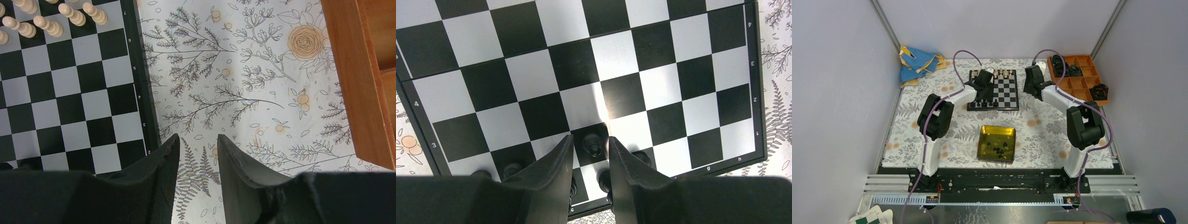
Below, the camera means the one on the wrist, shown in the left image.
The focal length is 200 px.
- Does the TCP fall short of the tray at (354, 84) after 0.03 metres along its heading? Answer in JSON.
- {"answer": true}
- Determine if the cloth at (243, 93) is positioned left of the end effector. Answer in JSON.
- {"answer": false}
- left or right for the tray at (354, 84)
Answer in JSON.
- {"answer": "right"}
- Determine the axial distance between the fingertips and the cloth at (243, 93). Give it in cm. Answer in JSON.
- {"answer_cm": 8.8}
